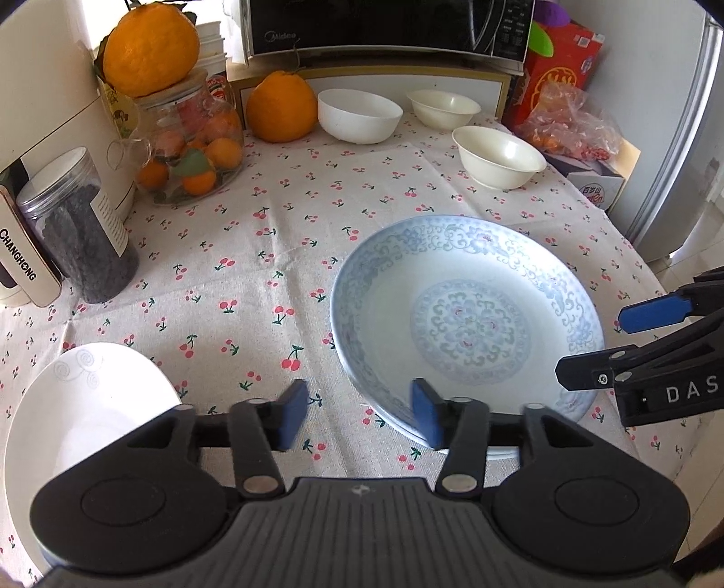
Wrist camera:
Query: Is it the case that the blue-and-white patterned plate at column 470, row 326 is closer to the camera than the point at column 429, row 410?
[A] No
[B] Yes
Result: A
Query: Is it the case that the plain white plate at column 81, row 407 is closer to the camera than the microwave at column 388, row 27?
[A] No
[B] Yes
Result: B
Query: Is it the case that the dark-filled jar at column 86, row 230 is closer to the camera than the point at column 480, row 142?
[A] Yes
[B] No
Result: A
